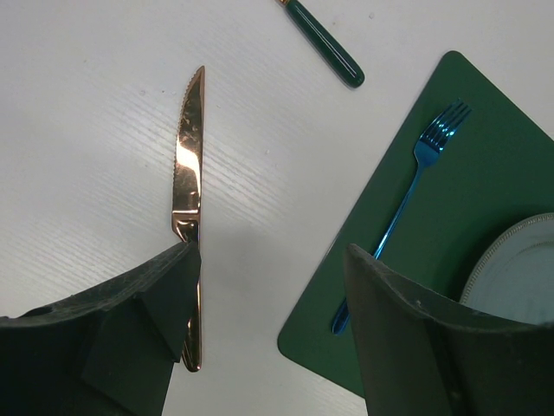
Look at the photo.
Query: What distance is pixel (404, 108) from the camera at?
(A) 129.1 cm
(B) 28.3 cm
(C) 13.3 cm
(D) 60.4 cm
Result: (B)
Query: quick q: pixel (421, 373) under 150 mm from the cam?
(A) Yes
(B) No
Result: (A)
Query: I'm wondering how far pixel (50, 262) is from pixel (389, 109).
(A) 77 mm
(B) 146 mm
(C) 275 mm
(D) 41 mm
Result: (C)
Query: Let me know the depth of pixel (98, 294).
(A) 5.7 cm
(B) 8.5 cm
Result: (B)
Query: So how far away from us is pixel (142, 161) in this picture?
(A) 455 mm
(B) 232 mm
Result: (B)
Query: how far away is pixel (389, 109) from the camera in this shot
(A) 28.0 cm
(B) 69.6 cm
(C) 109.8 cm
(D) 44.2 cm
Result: (A)
